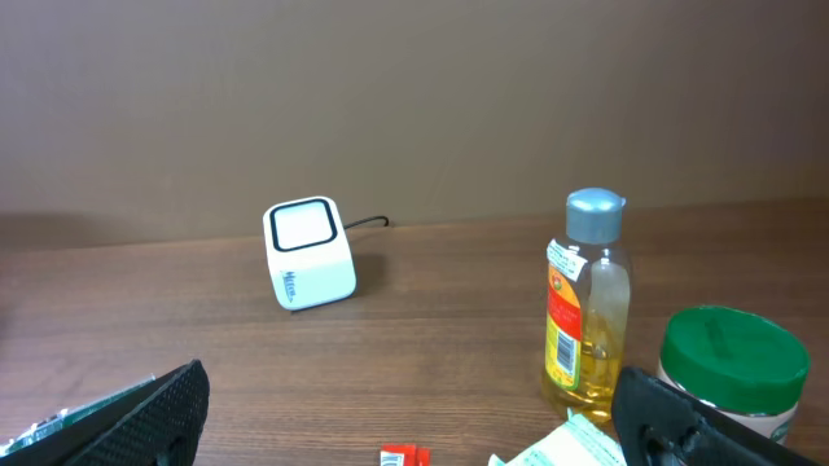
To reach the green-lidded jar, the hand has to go right.
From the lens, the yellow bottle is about 26 centimeters away.
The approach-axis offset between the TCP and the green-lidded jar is 10 centimeters.
